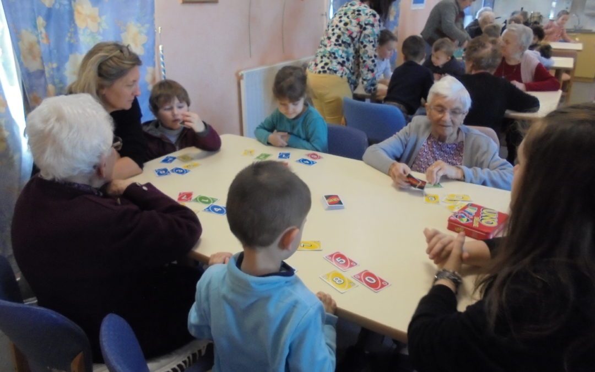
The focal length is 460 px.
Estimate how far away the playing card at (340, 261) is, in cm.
134.0
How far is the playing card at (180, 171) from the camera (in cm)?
203.7
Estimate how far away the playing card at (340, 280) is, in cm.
124.9
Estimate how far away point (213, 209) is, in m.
1.670
